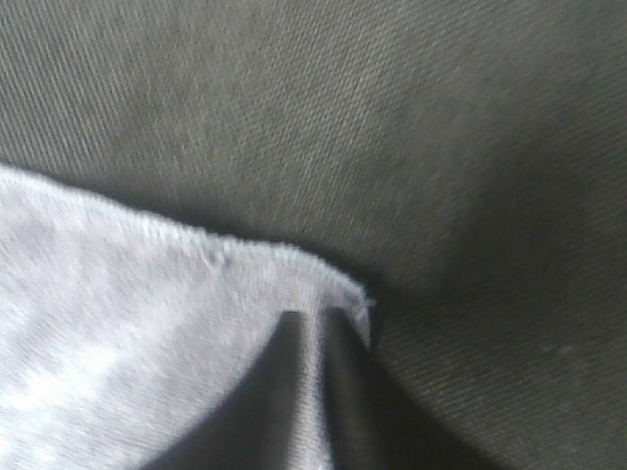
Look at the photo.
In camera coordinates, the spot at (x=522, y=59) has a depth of 6 in.
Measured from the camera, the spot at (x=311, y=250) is 6 in away.
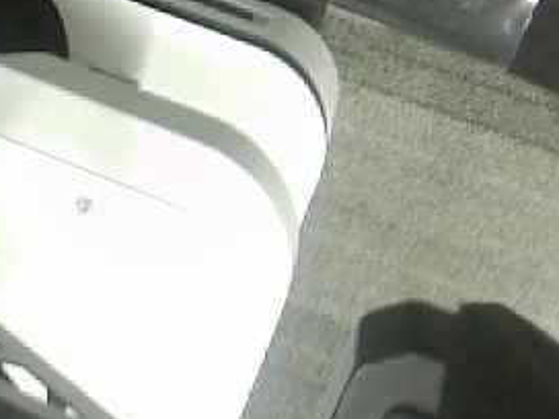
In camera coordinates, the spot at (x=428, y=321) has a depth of 10 in.
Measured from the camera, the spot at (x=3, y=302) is 21 in away.
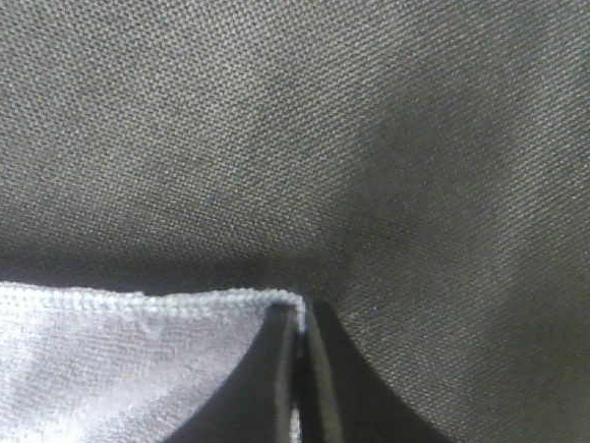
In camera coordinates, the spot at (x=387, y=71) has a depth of 6 in.
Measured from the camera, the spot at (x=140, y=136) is 6 in away.
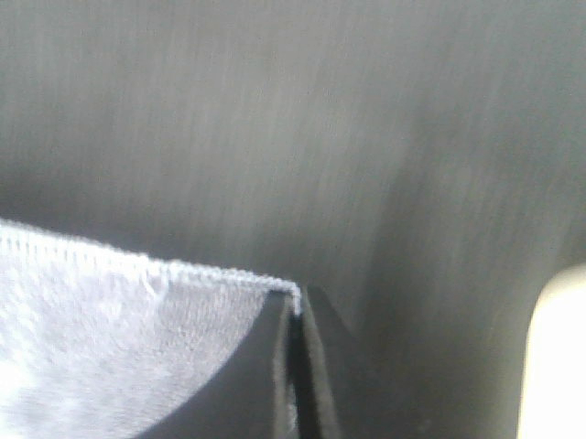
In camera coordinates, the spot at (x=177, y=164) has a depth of 9 in.
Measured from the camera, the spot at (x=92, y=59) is 10 in away.
